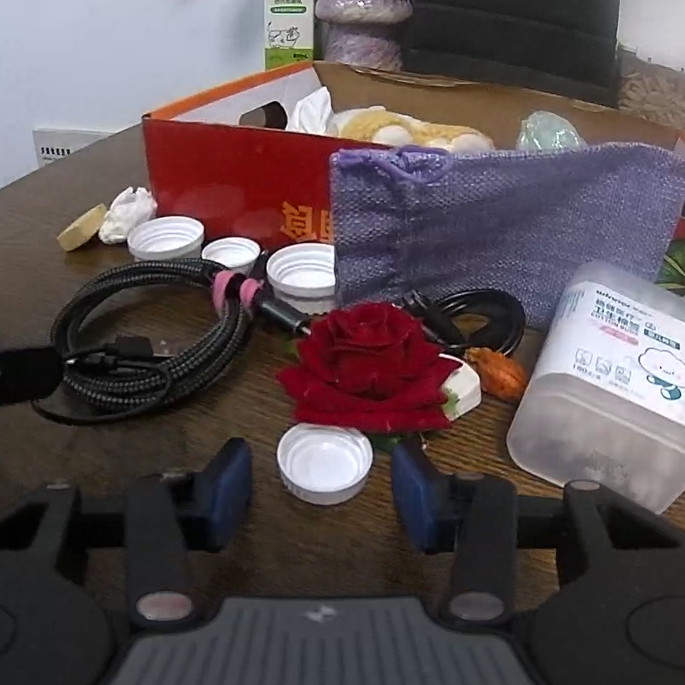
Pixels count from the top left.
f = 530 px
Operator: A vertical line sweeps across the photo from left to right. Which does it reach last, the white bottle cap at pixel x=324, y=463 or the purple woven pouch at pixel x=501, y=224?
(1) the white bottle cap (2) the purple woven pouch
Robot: (2) the purple woven pouch
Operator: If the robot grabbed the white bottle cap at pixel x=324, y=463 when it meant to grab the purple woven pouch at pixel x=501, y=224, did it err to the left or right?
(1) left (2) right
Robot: (1) left
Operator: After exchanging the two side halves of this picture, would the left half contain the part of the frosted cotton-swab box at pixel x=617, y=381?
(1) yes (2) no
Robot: (1) yes
